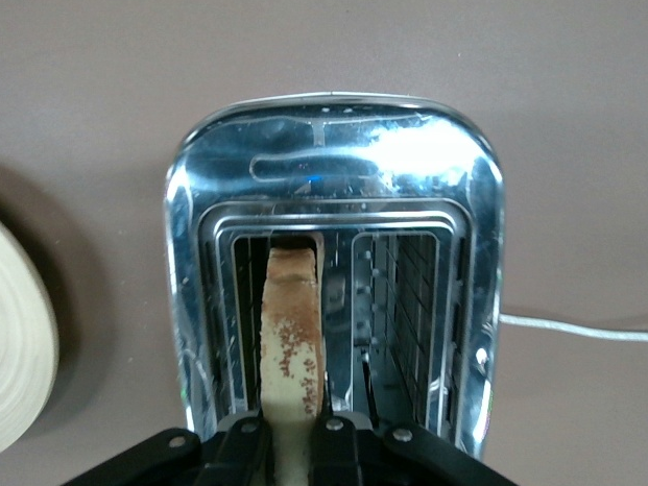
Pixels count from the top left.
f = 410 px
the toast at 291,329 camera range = 12 centimeters
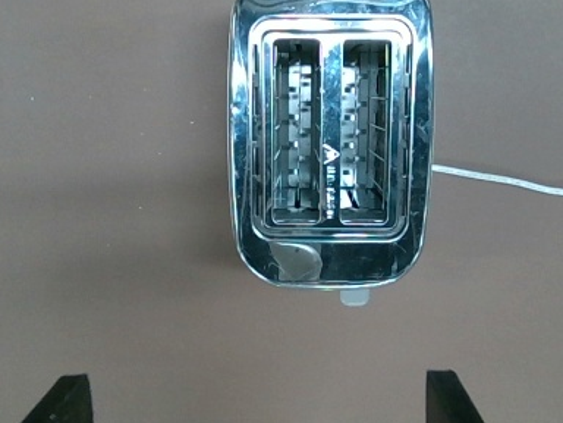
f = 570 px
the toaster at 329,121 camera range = 43 centimeters
